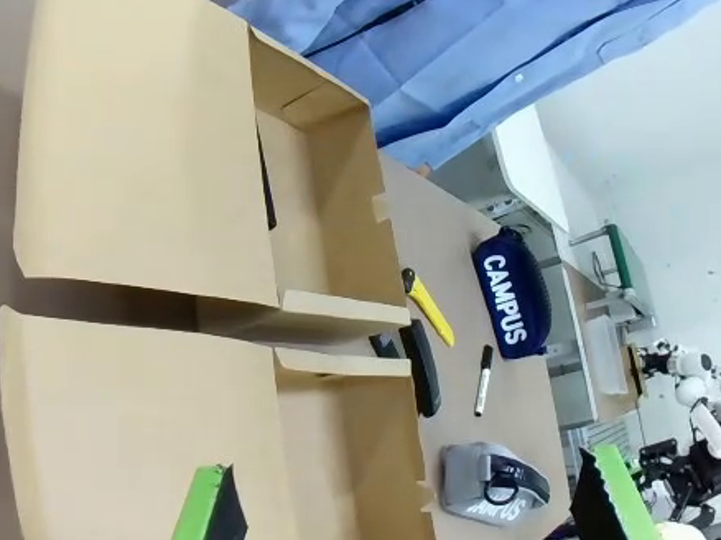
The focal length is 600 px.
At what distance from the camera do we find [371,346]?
637 mm

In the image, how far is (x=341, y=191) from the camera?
617 mm

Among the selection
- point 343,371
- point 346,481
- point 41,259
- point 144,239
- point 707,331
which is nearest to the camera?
point 41,259

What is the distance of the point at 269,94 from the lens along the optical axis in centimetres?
56.6

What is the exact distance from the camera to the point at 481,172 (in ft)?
5.10

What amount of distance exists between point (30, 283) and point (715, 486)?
0.81m

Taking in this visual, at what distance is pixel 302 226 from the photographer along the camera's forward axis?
23.43 inches

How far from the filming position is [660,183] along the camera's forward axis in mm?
3211

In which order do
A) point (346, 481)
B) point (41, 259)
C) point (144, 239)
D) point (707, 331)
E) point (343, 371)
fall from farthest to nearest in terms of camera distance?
point (707, 331) → point (346, 481) → point (343, 371) → point (144, 239) → point (41, 259)

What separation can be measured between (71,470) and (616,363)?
93.27 inches

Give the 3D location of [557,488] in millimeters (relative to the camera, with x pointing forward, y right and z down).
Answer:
(1033, 372, 409)

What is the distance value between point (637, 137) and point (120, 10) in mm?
3162

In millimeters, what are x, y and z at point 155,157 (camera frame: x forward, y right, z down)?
(336, -121, -68)

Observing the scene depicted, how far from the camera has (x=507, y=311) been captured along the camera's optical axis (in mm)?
969

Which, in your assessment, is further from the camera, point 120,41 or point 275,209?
point 275,209

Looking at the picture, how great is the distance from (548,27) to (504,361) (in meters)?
0.54

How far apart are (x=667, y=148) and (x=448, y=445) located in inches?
117.18

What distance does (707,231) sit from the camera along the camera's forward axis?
3.00 metres

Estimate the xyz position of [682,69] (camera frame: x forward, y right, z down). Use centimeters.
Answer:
(248.4, 153.2, -99.4)

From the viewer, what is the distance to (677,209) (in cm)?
312.3

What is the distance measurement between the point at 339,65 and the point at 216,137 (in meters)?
0.43

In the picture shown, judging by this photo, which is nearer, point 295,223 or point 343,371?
point 343,371
